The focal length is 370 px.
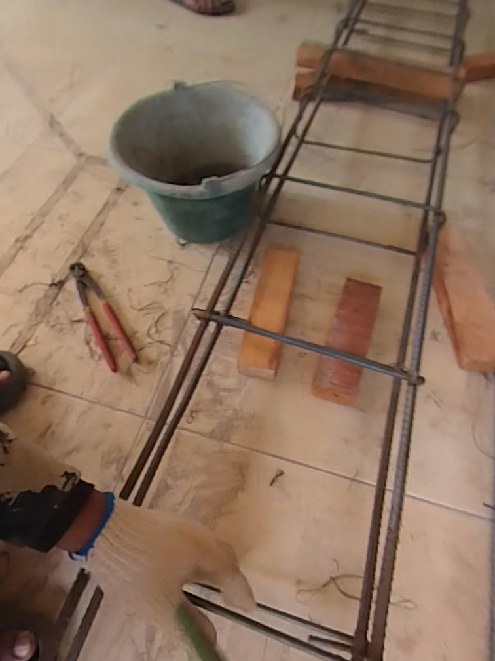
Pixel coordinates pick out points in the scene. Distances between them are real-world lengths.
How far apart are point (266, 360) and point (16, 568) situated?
40.0 cm

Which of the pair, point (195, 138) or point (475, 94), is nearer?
point (195, 138)

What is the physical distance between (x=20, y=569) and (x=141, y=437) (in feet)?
0.651

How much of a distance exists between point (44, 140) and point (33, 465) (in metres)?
0.846

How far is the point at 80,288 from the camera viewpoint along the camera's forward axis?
640mm

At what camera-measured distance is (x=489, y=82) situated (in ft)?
3.386

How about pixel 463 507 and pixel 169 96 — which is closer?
pixel 463 507

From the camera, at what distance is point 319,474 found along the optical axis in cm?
49.7

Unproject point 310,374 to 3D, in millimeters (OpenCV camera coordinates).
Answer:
(96, 67, 571)

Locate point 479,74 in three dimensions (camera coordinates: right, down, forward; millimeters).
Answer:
(645, -711, 1031)

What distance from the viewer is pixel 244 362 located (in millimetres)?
544

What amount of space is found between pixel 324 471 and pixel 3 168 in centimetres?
88.4

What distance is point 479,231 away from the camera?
2.367 feet

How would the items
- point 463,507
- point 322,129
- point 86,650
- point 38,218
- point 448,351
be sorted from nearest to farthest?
point 86,650, point 463,507, point 448,351, point 38,218, point 322,129

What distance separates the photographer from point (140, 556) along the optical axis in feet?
1.027

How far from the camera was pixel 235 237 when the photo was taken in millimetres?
697

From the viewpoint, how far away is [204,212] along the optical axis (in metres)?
0.593

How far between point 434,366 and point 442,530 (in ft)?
0.744

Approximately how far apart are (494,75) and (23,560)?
1.492m

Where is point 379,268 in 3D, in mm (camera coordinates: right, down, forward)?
(237, -111, 666)

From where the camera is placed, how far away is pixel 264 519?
471mm

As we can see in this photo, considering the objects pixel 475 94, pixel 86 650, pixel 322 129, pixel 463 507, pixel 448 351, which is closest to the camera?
pixel 86 650

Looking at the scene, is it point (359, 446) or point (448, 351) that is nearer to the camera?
point (359, 446)
